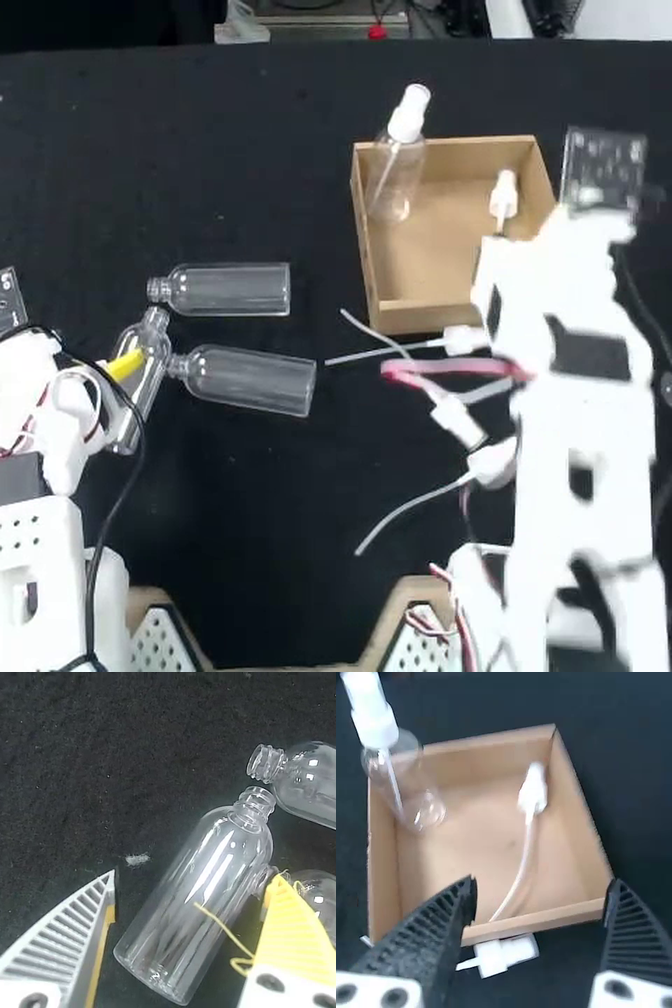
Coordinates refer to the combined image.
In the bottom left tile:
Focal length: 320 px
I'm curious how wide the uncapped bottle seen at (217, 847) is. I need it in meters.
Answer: I'd estimate 0.04 m.
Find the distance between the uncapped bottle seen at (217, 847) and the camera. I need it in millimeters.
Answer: I'd say 148 mm.
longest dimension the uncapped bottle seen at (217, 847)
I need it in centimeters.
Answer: Roughly 11 cm.
